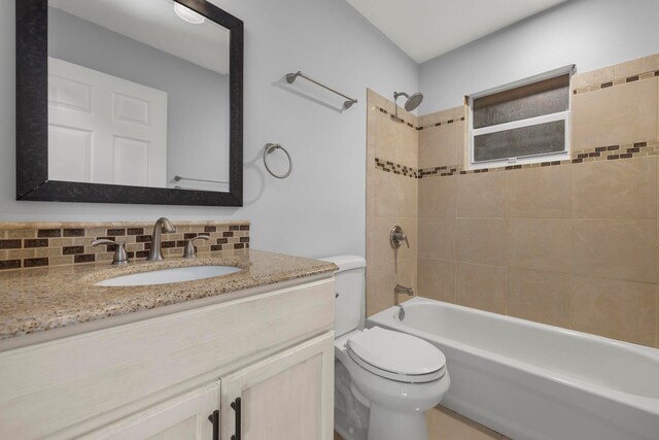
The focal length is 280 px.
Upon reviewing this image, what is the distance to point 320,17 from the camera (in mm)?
1664

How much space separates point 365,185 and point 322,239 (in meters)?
0.53

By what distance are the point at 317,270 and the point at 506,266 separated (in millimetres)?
1757

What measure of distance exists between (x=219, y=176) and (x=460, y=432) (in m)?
1.80

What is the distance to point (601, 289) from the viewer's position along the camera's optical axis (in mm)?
1684

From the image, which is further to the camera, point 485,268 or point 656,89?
point 485,268

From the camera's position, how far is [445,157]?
2328 mm

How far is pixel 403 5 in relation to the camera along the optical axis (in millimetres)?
1831

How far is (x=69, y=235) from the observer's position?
0.88m

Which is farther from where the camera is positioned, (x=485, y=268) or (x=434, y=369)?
(x=485, y=268)

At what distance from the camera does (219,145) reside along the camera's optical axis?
4.03 ft

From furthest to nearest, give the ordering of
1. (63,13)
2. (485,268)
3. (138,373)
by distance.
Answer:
(485,268)
(63,13)
(138,373)

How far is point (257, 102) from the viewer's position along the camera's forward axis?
1365 millimetres

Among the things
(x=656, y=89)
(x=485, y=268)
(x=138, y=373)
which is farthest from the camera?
(x=485, y=268)

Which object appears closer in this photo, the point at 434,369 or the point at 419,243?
the point at 434,369

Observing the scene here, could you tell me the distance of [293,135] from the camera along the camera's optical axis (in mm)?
1537

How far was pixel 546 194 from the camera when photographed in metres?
1.88

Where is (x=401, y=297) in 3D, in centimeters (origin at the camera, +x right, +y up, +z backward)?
(58, -63, -230)

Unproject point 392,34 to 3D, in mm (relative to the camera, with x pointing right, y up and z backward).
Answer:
(475, 1389, -2115)

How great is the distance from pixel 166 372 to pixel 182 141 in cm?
88

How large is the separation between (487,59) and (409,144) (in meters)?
0.81

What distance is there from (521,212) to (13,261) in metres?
2.52

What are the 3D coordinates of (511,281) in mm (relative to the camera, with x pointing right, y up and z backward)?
(1294, -440, -2010)
